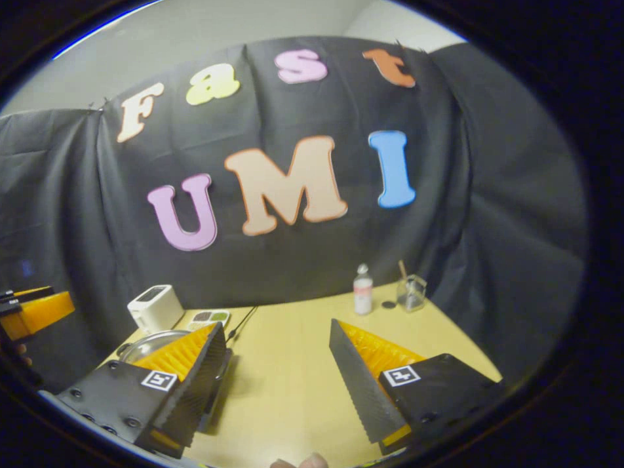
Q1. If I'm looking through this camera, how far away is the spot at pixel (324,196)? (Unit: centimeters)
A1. Approximately 70.3 centimeters.

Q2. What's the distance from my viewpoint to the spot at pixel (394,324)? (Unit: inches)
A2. Approximately 22.0 inches.

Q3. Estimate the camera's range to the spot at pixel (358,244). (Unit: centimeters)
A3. Approximately 76.1 centimeters.

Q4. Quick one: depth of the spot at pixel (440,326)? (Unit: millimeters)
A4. Approximately 488 millimeters.

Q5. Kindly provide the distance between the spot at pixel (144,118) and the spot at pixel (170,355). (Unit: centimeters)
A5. Approximately 91.6 centimeters.

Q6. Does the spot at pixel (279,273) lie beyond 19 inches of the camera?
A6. Yes.

